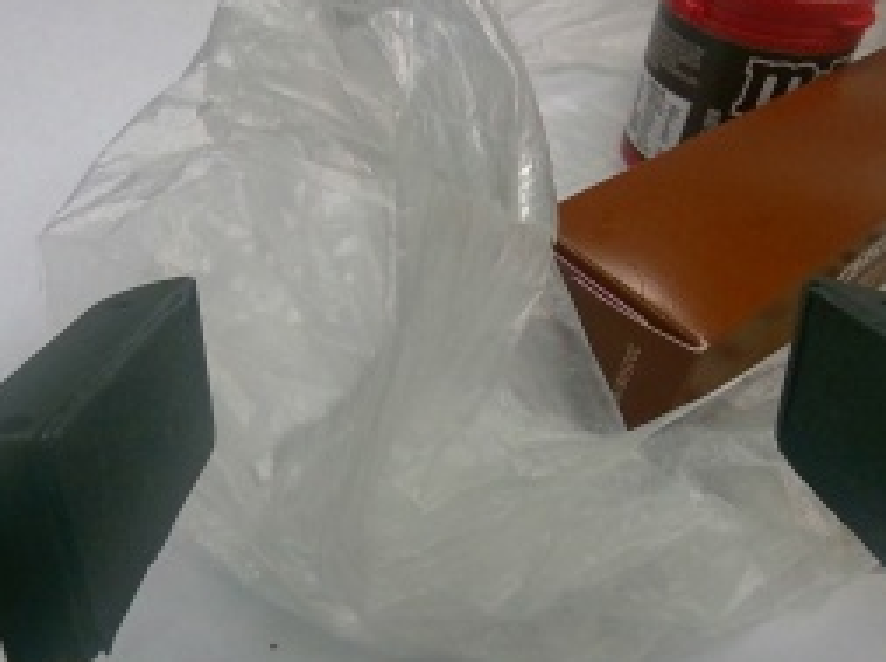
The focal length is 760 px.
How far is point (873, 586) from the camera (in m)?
0.168
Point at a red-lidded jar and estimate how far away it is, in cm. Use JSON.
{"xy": [765, 19], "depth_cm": 21.6}
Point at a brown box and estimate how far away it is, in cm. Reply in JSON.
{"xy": [831, 183], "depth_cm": 18.1}
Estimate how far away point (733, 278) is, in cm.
15.3
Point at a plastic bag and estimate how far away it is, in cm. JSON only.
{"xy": [674, 530], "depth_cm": 11.7}
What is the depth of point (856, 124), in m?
0.203
